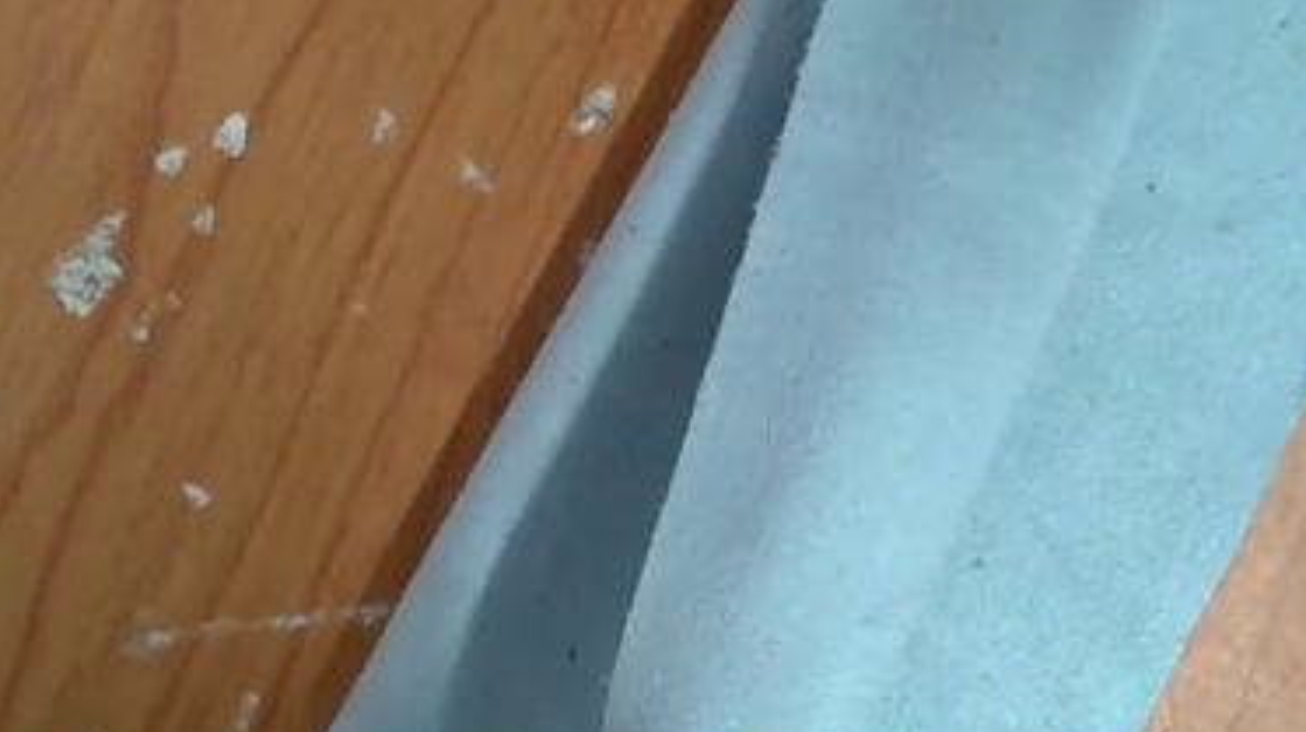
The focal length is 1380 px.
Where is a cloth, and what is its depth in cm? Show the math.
Location: (1087, 320)
Edge pixels: (659, 140), (1272, 478)
Size in pixels = √((1272 - 659)² + (478 - 140)²) = 700 px
Real size ≈ 6.6 cm
Distance = focal length × real size / size in pixels = 1380 × 6.6 / 700 = 13.0 cm
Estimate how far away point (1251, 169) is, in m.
0.129
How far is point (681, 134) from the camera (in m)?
0.121
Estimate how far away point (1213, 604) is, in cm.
12.8
